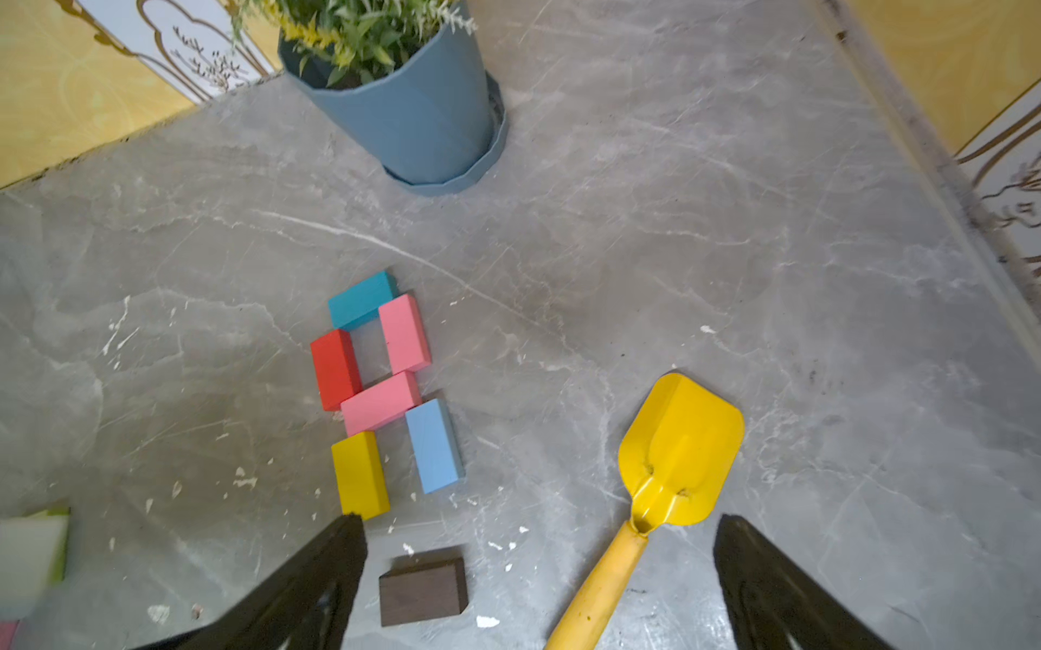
If the yellow flat block seen at (361, 473) were shoved sideways into the yellow toy shovel seen at (679, 449), which side of the yellow flat block seen at (361, 473) would take the hit, right or left, as the camera sees it?
A: right B: left
A

If sunlight bounced off a mirror at the red flat block seen at (335, 369) and landed on the yellow toy shovel seen at (679, 449), which way in the frame would the reflected light travel, right or left?
A: left B: right
B

Measuring in pixels up from the bottom edge of the photo, is the red flat block seen at (335, 369) at a greater height than the dark brown wooden block seen at (423, 585)?
A: yes B: no
A

Suppose a half-photo thumbnail must include the teal flat block seen at (361, 300). Which half, left or right, should it show?
A: right B: left
B

